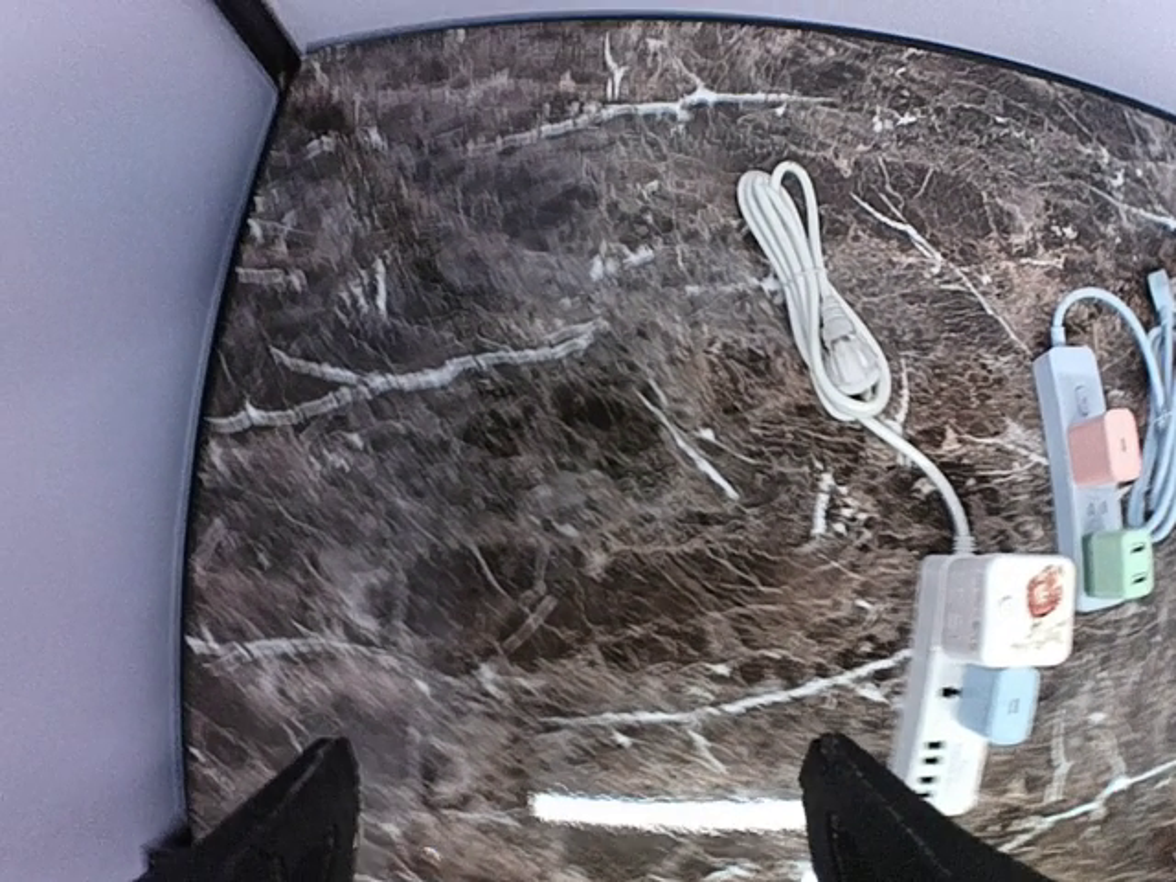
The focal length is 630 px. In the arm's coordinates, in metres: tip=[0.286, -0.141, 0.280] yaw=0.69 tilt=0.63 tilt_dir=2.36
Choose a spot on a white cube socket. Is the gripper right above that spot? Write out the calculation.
White cube socket: pixel (1011, 601)
Going straight down, the gripper lands at: (620, 630)
Gap right in the picture ≈ 0.195 m
Gap up in the picture ≈ 0.005 m
Picture right, in the arm's axes = (cos(yaw), sin(yaw)) = (cos(0.69), sin(0.69)) = (0.771, 0.637)
Picture up, in the arm's axes = (-sin(yaw), cos(yaw)) = (-0.637, 0.771)
Move = gap right × picture right + gap up × picture up = 0.195 × (0.771, 0.637) + 0.005 × (-0.637, 0.771) = (0.147, 0.128) m
Target = tip + move = (0.286, -0.141) + (0.147, 0.128) = (0.433, -0.013) m
Distance to move = √(0.147² + 0.128²) = 0.195 m
Lined up (within 0.02 m)? 0.195 ≥ 0.02, so no
